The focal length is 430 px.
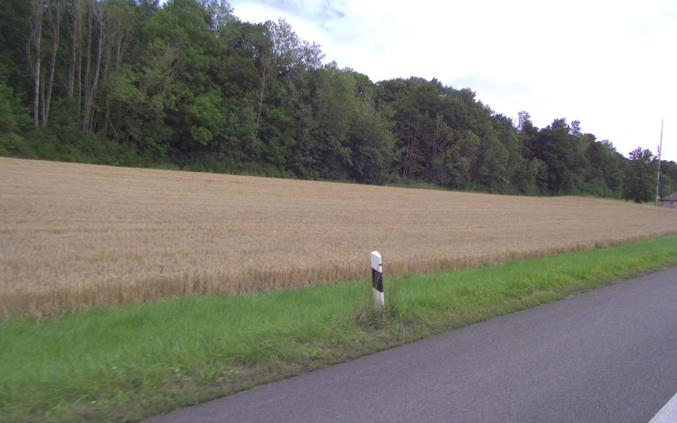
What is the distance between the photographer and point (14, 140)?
47515 millimetres

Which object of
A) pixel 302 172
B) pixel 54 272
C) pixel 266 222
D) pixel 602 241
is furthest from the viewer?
pixel 302 172

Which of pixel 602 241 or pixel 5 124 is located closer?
pixel 602 241

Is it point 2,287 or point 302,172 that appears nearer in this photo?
point 2,287

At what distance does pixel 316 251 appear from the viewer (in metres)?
14.0

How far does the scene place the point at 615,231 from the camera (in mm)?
33081

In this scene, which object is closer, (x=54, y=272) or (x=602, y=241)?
(x=54, y=272)

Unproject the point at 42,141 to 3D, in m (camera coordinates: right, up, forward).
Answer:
(-34.43, 7.83, 50.75)

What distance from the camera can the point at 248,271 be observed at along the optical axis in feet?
35.3

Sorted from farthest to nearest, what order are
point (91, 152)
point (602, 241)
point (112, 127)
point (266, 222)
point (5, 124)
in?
1. point (112, 127)
2. point (91, 152)
3. point (5, 124)
4. point (602, 241)
5. point (266, 222)

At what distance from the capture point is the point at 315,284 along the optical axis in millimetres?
11121

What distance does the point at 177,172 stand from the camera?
5150 centimetres

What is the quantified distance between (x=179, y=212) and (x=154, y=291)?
37.0ft

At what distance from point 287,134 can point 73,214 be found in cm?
5590

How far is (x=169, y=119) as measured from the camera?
63.2 metres

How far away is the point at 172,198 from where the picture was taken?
25189 mm

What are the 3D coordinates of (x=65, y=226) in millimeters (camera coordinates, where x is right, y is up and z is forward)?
(-8647, -469, 13825)

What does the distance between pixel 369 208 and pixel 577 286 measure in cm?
2376

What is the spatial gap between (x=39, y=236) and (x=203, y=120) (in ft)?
157

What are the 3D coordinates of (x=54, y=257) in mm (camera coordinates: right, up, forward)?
(-6753, -1051, 10365)

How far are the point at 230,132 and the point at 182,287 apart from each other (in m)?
56.1

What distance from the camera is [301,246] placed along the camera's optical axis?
15076 millimetres

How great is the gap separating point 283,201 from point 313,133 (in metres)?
44.7
